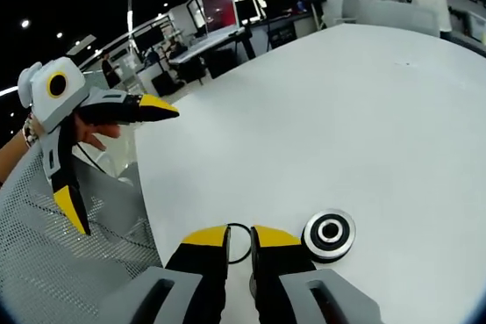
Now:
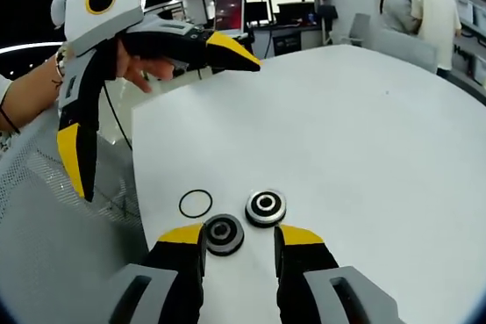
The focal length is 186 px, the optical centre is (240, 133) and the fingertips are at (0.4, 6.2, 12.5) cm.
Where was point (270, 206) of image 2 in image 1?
[336, 236]
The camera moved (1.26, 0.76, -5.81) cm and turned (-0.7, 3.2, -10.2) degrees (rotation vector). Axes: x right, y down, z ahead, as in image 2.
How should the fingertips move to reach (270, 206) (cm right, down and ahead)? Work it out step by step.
Same point in image 1: (336, 236)
Lens distortion: too large to triangulate
Depth by eye ≈ 17.6 cm
Right of the camera ≈ 3.0 cm
Down from the camera ≈ 7.4 cm
Offset = (right, down, depth) − fingertips = (3.0, 7.4, 17.6) − (0.4, 6.2, 12.5) = (2.6, 1.2, 5.1) cm
Between the fingers? no
